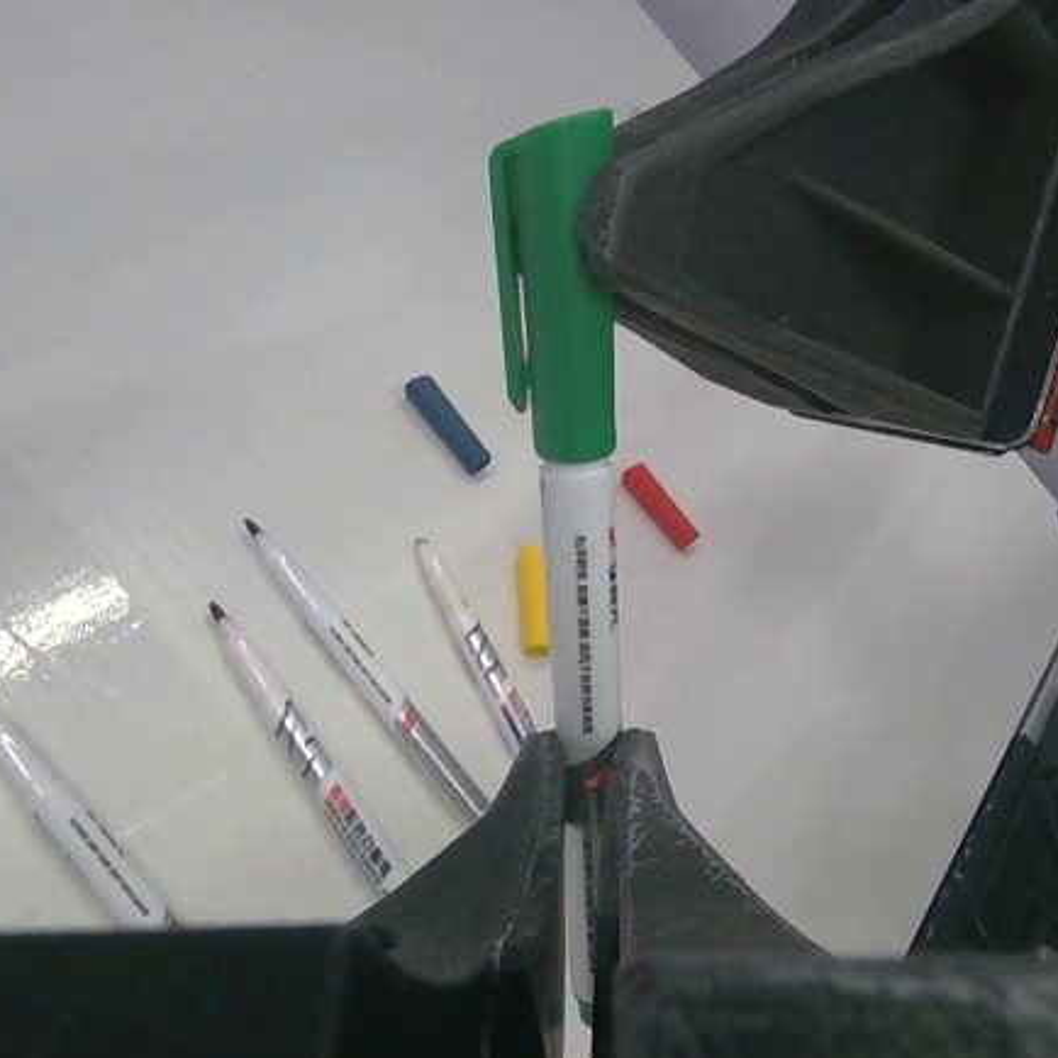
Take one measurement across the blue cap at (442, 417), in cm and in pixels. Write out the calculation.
Actual span ≈ 4.4 cm
Endpoints: (412, 379), (484, 469)
Apparent span = √((484 − 412)² + (469 − 379)²) = 115 px
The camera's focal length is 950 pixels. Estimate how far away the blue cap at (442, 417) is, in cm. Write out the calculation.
Depth = focal length × actual span / apparent span = 950 × 4.4 / 115 = 36.3 cm
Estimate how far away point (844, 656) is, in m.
0.44
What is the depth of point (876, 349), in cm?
14.7
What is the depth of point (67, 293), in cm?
30.6
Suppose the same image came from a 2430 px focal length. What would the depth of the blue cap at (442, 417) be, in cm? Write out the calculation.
Depth = focal length × actual span / apparent span = 2430 × 4.4 / 115 = 93.0 cm
